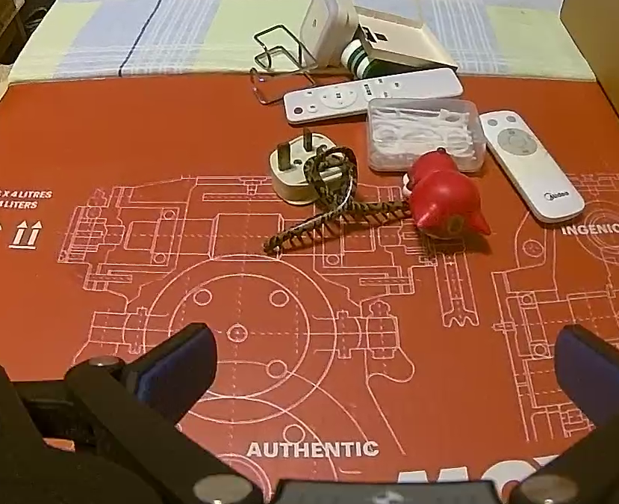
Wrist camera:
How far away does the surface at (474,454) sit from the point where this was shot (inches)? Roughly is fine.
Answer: 11
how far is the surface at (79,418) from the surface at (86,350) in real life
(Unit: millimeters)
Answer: 253
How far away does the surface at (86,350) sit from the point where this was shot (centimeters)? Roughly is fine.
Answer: 32
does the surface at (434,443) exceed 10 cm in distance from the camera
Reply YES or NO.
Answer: YES
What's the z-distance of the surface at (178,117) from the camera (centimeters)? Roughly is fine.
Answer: 45
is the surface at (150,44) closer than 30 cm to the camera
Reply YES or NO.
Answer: NO
